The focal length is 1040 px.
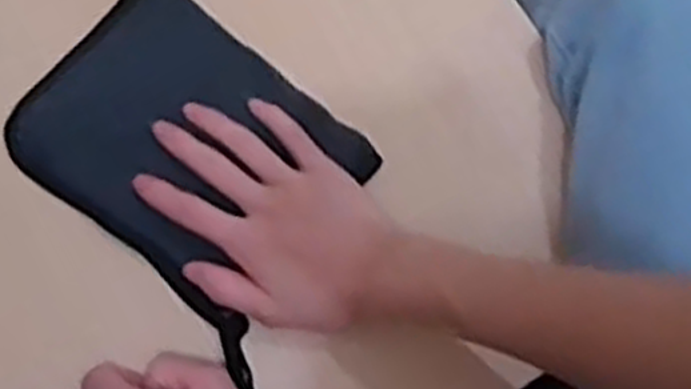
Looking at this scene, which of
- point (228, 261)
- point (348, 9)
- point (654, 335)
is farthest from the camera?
point (348, 9)

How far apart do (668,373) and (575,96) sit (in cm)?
20.2

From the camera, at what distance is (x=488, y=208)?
0.61 m

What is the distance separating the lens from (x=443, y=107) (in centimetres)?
63.0

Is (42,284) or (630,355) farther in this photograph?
(42,284)

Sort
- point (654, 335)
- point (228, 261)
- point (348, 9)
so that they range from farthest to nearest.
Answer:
point (348, 9) → point (228, 261) → point (654, 335)

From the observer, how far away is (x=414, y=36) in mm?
646

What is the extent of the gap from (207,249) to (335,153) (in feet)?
0.31

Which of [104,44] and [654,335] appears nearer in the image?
[654,335]

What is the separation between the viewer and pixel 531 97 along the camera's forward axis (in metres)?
0.64

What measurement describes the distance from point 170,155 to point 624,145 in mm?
259

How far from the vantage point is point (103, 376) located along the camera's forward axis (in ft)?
1.88

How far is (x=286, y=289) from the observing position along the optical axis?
584 millimetres

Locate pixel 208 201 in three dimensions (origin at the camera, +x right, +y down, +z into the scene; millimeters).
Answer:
(-79, 4, 604)

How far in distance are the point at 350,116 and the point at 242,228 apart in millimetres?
98

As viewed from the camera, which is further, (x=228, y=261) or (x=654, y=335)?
(x=228, y=261)

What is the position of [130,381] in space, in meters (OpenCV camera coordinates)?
(-0.118, 0.102, 0.572)

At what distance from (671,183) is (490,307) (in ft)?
0.41

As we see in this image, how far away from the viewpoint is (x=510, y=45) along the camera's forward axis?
0.64m

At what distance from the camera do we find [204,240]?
0.60 meters

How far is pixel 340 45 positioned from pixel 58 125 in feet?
0.59

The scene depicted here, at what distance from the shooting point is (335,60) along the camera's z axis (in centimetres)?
64.7

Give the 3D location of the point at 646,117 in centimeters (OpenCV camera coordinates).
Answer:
(15.9, -4.1, 55.5)
